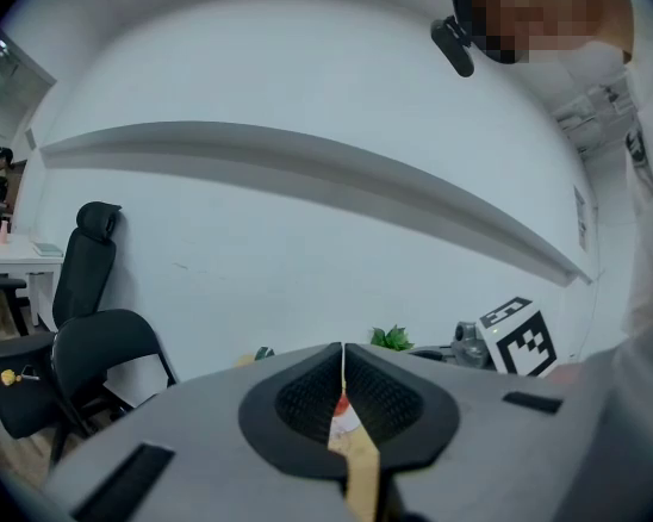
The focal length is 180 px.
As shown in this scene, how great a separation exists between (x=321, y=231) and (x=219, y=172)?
1.566 ft

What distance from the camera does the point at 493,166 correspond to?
0.542 m

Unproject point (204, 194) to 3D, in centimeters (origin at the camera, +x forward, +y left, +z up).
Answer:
(62.1, 48.6, 25.5)

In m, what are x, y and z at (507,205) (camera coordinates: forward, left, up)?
(0.541, -0.780, 0.238)

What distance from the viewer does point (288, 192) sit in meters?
0.642

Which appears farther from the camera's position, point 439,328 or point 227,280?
point 439,328

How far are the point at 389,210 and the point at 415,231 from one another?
0.142m

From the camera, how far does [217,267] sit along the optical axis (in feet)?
2.051

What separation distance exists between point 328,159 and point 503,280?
1080 mm

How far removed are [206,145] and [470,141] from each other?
111.9 centimetres

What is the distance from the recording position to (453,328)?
691 millimetres

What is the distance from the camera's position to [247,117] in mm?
466

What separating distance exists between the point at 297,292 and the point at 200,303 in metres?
0.384

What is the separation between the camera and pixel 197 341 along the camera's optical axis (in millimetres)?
621

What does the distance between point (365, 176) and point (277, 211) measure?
36.7 centimetres

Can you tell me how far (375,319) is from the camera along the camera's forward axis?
0.663 m

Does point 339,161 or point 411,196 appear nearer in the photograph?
point 339,161

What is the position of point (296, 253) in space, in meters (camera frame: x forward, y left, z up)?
(0.642, 0.109, 0.028)

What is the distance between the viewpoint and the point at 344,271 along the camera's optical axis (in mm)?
654

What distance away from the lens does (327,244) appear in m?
0.650
